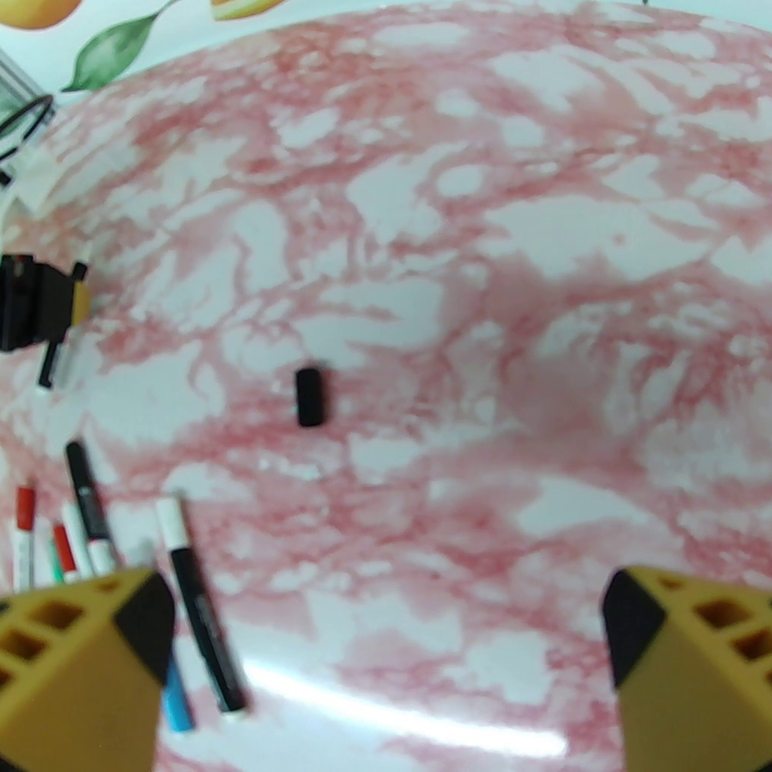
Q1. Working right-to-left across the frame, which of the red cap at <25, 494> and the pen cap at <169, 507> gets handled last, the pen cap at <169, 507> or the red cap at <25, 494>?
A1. the red cap

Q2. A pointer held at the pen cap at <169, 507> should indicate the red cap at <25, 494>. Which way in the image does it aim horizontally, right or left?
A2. left

